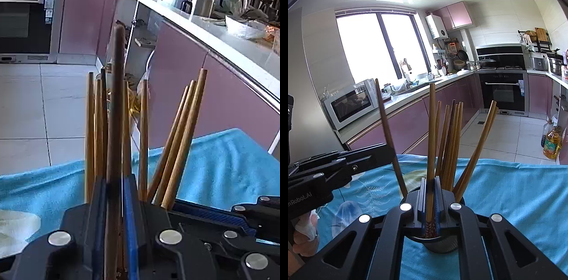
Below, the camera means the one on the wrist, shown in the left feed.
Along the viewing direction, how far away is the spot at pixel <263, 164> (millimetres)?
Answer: 489 millimetres
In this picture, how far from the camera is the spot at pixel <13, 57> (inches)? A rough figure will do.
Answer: 85 inches
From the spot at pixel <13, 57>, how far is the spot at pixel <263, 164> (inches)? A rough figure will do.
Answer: 89 inches
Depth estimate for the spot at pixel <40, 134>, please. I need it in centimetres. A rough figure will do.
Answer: 156 centimetres
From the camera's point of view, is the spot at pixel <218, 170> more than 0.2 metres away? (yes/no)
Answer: yes
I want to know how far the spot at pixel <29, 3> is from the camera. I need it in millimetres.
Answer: 1904 millimetres
